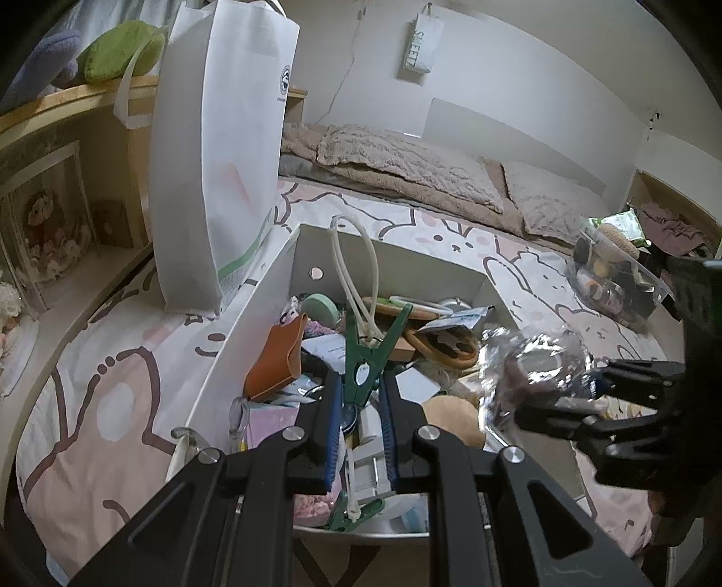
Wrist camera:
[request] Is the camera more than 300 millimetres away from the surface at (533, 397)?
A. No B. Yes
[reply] A. No
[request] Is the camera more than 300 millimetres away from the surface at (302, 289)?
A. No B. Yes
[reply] B. Yes
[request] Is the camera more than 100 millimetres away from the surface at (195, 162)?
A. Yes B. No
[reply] A. Yes
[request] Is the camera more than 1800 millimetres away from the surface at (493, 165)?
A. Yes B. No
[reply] B. No
